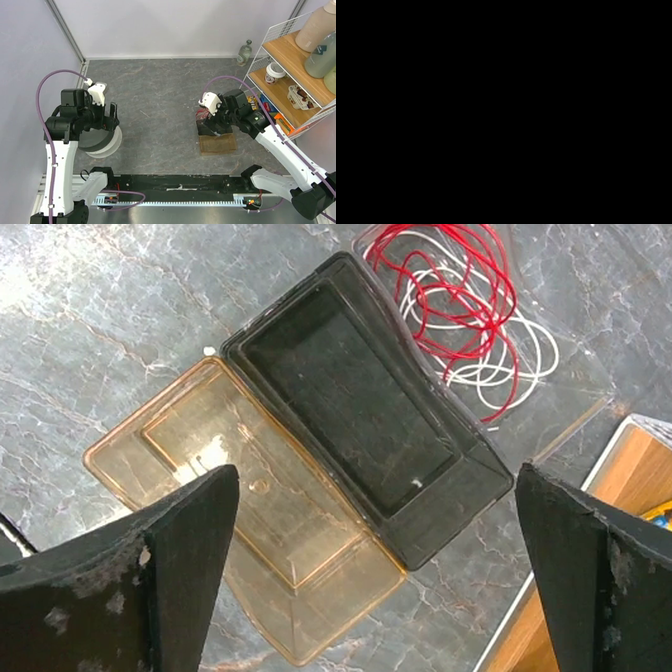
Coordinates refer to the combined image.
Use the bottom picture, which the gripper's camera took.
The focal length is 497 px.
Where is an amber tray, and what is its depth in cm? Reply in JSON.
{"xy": [259, 517], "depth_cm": 31.7}
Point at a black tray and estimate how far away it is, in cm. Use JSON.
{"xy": [361, 404], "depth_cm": 32.0}
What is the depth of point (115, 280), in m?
0.28
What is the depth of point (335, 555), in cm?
33.3
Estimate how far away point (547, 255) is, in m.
0.33
